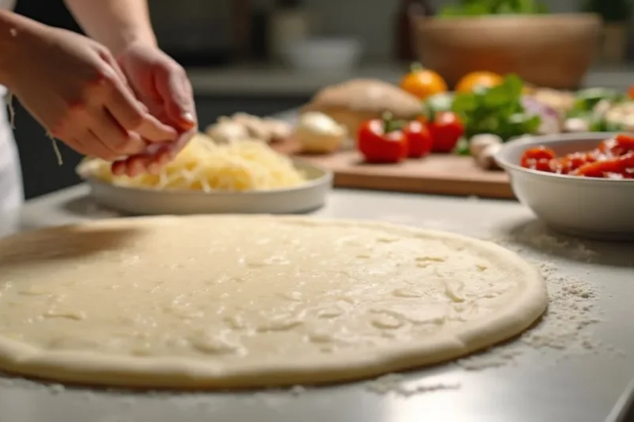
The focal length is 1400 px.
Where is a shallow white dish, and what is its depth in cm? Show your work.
Location: (217, 199)
Endpoints: (97, 201), (326, 194)
Size in the image = √((326 - 97)² + (201 - 194)²) = 229 px
True size ≈ 21.6 cm
Distance from the camera = focal length × true size / size in the image = 1400 × 21.6 / 229 = 132.1 cm
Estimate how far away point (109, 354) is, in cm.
95.1
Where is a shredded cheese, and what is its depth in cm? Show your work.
Location: (209, 169)
Endpoints: (78, 172), (301, 172)
Size in the image = 301 - 78 = 223 px
True size ≈ 21.4 cm
Distance from the camera = focal length × true size / size in the image = 1400 × 21.4 / 223 = 134.3 cm
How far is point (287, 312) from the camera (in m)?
1.007
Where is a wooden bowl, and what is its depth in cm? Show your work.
Location: (511, 47)
Endpoints: (417, 45), (597, 47)
Size in the image = √((597 - 417)² + (47 - 45)²) = 180 px
True size ≈ 26.1 cm
Distance from the camera = focal length × true size / size in the image = 1400 × 26.1 / 180 = 203.0 cm
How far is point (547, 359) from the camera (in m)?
0.958
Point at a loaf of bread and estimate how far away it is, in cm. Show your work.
Location: (363, 102)
Endpoints: (301, 108), (422, 102)
Size in the image = √((422 - 301)² + (108 - 102)²) = 121 px
True size ≈ 14.4 cm
Distance from the camera = focal length × true size / size in the image = 1400 × 14.4 / 121 = 166.6 cm
